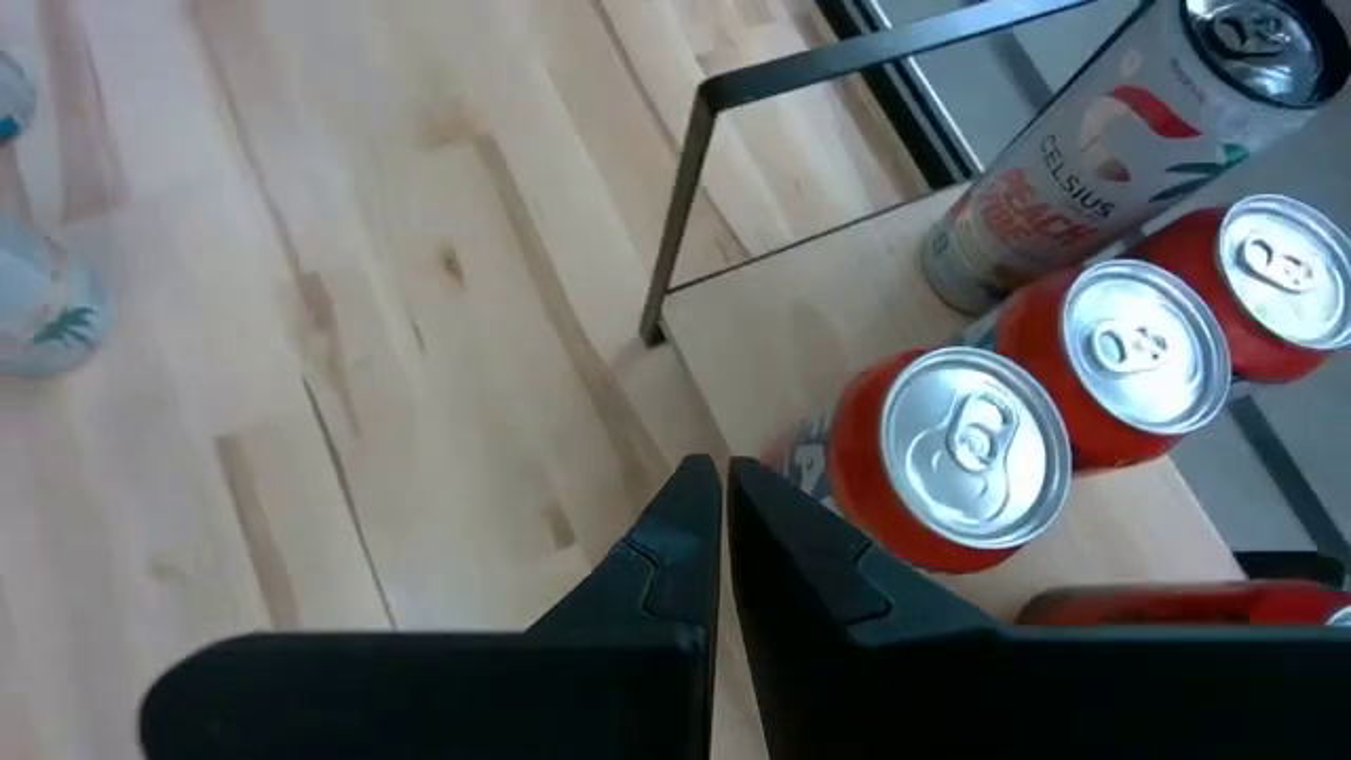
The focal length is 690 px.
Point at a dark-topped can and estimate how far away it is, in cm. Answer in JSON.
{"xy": [1212, 74], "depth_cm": 19.4}
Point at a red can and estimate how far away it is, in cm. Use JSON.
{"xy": [931, 457], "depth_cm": 17.9}
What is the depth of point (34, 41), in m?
0.353
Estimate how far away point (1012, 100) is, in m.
0.423
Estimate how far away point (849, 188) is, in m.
0.401
